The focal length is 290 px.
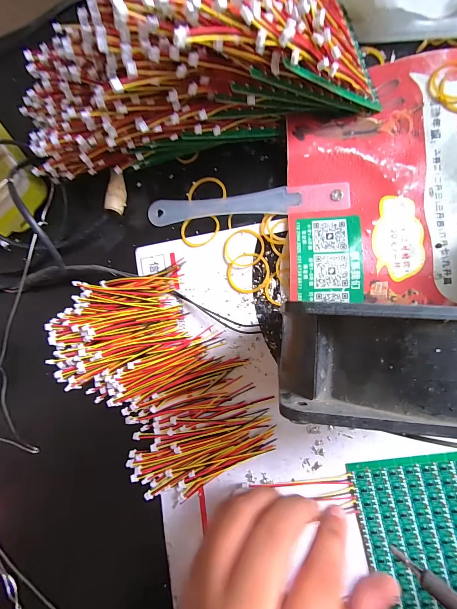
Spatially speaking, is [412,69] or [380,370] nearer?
[380,370]

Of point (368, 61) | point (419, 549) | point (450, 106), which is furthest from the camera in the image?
point (368, 61)

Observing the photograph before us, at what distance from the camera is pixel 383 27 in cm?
21.5

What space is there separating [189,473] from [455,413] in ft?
0.59

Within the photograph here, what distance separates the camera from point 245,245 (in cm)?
22.3

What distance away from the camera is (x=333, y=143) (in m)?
0.21

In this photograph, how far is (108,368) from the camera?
22.5 cm

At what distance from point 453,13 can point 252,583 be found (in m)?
0.38

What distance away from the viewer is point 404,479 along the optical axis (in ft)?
0.62

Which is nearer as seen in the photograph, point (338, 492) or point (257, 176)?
point (338, 492)

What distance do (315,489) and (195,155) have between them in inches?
10.49

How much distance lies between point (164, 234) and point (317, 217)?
0.12 metres

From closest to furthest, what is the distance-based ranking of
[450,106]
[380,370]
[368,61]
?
1. [380,370]
2. [450,106]
3. [368,61]

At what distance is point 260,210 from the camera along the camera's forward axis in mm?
223

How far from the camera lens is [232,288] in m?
0.22

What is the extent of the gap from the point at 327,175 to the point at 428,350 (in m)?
0.17

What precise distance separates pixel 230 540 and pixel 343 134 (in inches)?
10.57

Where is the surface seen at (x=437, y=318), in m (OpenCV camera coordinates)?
(0.062, 0.004, 0.087)

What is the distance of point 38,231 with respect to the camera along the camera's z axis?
20.3 cm

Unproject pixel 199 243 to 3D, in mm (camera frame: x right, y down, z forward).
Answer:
(-23, -48, 227)

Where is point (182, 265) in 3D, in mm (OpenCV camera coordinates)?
(-36, -30, 228)

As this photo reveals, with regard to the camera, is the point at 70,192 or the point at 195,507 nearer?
the point at 195,507

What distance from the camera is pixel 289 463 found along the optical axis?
20.3 centimetres
